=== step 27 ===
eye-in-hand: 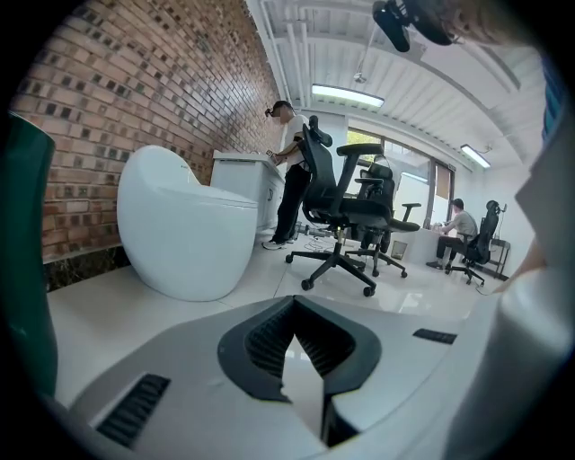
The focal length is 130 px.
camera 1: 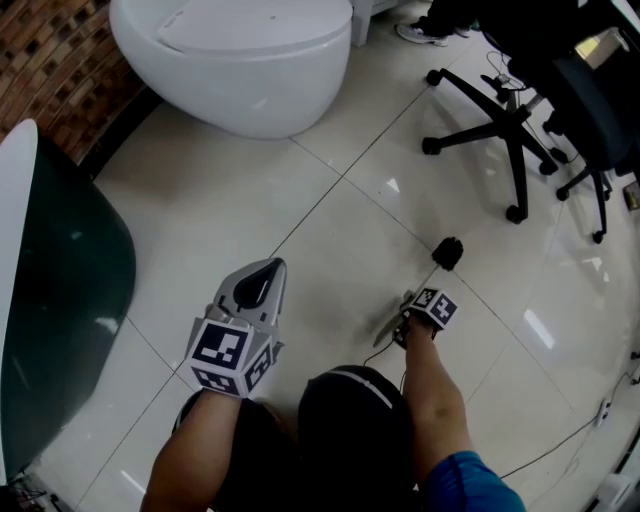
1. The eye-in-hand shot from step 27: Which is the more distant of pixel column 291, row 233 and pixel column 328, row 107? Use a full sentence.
Of pixel column 291, row 233 and pixel column 328, row 107, the camera is farther from pixel column 328, row 107.
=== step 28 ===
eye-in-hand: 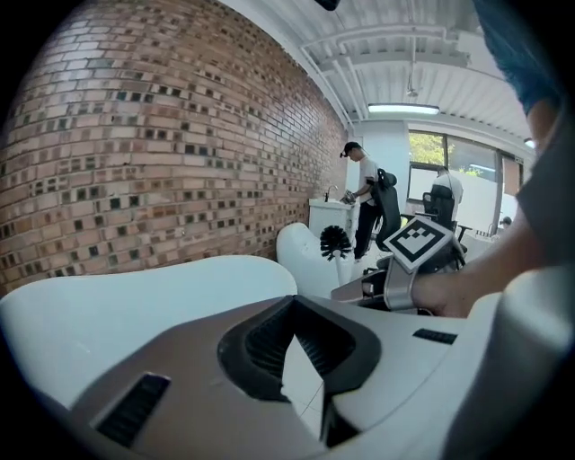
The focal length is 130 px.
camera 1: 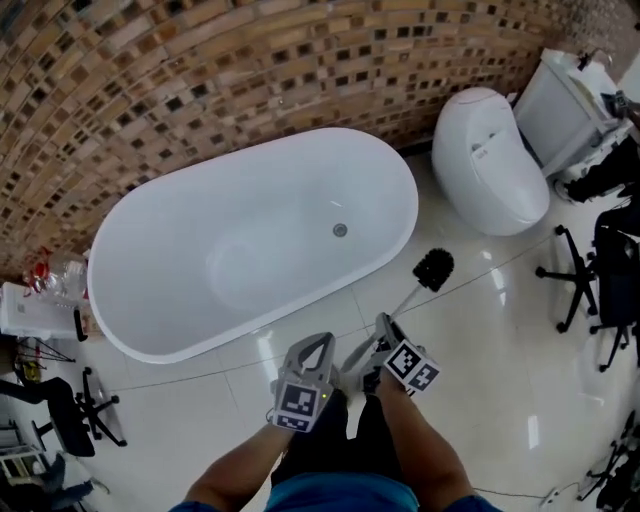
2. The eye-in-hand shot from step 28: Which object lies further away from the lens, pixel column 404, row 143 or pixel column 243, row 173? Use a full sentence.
Checking pixel column 404, row 143 against pixel column 243, row 173, the farther from the camera turns out to be pixel column 404, row 143.
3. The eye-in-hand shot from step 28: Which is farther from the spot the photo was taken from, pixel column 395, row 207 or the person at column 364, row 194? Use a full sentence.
When pixel column 395, row 207 and the person at column 364, row 194 are compared by camera distance, the farther is the person at column 364, row 194.
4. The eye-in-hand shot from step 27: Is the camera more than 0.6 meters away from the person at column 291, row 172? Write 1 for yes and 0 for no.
1
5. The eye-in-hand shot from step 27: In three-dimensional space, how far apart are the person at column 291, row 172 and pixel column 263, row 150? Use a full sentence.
A straight line from the person at column 291, row 172 to pixel column 263, row 150 would be 1.13 meters long.
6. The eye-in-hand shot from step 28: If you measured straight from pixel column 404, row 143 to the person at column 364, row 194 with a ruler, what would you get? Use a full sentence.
Taking depth into account, pixel column 404, row 143 and the person at column 364, row 194 are 2.10 meters apart.
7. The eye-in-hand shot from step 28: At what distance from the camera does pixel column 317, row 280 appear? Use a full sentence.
Pixel column 317, row 280 lies at roughly 0.99 meters from the camera.
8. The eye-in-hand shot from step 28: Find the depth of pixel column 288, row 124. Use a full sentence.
As far as I can tell, pixel column 288, row 124 is 1.11 meters from the camera.
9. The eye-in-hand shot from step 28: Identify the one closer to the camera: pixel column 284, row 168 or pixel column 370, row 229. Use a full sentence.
Of pixel column 284, row 168 and pixel column 370, row 229, the one in front from the camera's view is pixel column 284, row 168.
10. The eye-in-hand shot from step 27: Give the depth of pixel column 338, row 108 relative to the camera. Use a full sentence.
Along the camera's viewing axis, pixel column 338, row 108 is 2.32 meters out.
